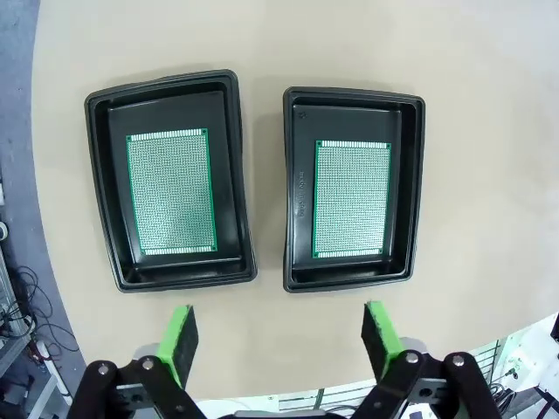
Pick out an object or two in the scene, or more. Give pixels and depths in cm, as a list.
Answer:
- trays (105, 201): 25.2 cm

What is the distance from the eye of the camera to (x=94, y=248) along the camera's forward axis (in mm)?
295

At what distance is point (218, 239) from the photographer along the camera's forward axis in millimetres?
305

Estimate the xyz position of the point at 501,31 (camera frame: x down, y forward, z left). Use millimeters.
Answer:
(-236, 283, -288)

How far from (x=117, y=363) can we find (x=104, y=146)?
273 millimetres

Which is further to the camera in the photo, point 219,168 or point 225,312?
point 225,312

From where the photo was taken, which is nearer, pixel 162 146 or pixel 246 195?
pixel 162 146

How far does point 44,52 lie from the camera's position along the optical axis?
9.14 inches

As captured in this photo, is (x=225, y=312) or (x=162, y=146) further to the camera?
(x=225, y=312)

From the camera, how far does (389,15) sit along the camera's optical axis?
0.27 m

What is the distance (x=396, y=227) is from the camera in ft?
1.06

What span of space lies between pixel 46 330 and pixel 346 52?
5.916ft

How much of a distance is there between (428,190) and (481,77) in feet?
0.53

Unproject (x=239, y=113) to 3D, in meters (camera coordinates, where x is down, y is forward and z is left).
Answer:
(-0.083, 0.253, 0.033)

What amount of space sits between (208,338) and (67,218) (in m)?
0.21

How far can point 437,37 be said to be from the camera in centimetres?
28.0

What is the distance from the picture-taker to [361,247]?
1.084 feet

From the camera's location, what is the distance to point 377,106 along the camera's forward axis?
286mm
